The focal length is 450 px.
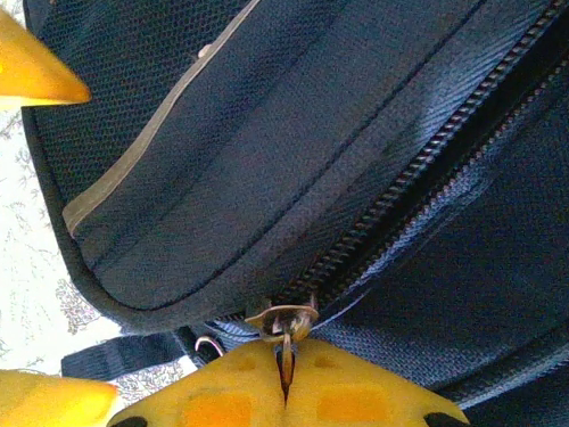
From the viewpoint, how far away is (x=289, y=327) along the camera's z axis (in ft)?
0.275

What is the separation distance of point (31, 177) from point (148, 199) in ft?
1.087

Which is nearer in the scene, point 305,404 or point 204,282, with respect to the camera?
point 305,404

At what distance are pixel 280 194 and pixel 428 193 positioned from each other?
2.7 cm

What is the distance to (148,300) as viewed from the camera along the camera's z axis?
9.4 centimetres

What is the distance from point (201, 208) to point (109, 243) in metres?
0.030

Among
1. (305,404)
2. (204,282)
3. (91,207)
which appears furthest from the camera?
(91,207)

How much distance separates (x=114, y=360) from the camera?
28.7 cm

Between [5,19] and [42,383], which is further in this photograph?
[42,383]

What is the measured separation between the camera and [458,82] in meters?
0.071

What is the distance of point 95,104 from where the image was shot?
12.1cm

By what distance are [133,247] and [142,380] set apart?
0.206 meters

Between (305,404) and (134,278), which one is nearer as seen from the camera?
(305,404)

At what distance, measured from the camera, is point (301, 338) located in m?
0.085

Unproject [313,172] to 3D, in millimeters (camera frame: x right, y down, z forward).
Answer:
(5, -7, 77)

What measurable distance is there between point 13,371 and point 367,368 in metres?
0.084

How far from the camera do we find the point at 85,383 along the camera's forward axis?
0.319 ft

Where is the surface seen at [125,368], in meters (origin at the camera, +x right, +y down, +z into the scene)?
(-0.101, 0.098, 0.283)

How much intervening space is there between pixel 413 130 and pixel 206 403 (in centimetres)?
5.5

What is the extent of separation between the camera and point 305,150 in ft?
0.260

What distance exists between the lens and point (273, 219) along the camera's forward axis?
0.080 metres

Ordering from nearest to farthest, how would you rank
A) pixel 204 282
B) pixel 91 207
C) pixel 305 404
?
1. pixel 305 404
2. pixel 204 282
3. pixel 91 207

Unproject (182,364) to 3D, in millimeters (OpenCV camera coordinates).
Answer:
(-60, 89, 264)
